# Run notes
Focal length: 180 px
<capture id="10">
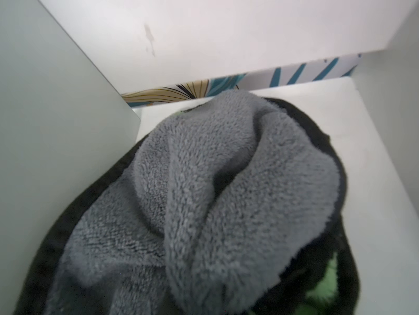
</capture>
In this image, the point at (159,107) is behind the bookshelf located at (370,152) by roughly 1.7 inches.
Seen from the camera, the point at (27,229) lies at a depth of 2.6 inches.
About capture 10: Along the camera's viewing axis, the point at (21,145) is 2.7 inches out.
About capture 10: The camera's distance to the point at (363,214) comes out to 3.9 inches.
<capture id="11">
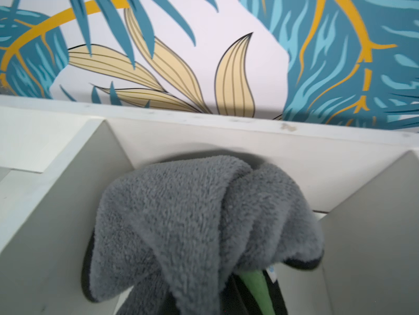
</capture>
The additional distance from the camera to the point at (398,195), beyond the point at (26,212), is 1.3 inches.
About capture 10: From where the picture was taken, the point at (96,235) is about 2.7 inches away.
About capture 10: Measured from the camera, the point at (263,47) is 4.0 inches away.
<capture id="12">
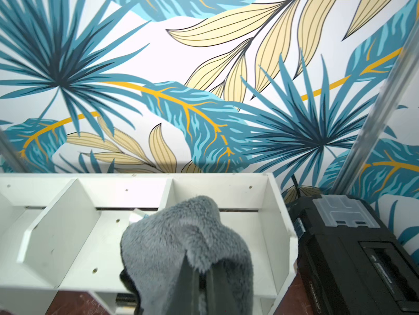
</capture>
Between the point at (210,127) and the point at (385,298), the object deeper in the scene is the point at (210,127).
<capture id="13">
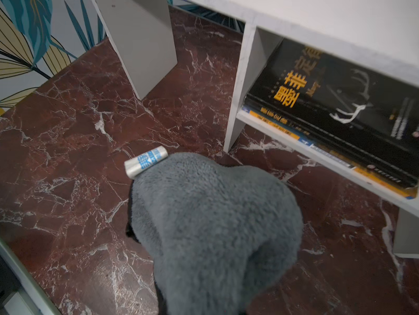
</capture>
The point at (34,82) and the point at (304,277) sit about 30.5 inches from each other.
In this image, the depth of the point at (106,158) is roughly 14.4 inches.
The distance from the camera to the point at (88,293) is 10.7 inches.
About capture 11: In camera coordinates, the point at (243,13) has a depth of 10.3 inches.
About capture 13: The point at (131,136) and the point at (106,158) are 2.7 inches apart.
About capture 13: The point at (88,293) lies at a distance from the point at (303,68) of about 17.9 inches.
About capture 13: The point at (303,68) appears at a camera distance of 10.1 inches.
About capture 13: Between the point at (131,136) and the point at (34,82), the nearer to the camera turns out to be the point at (131,136).
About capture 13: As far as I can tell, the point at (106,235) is 12.0 inches from the camera.
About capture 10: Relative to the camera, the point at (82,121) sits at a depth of 3.7 inches.
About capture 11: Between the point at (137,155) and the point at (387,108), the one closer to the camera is the point at (137,155).
